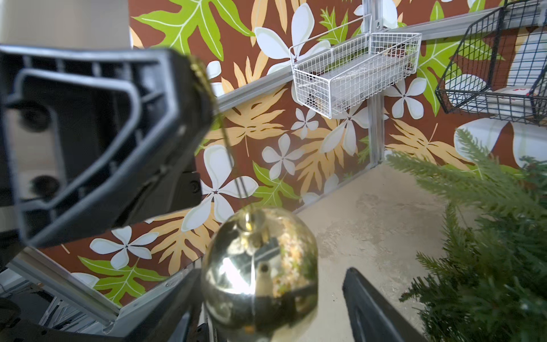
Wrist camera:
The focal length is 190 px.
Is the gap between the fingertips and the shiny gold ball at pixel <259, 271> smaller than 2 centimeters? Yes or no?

no

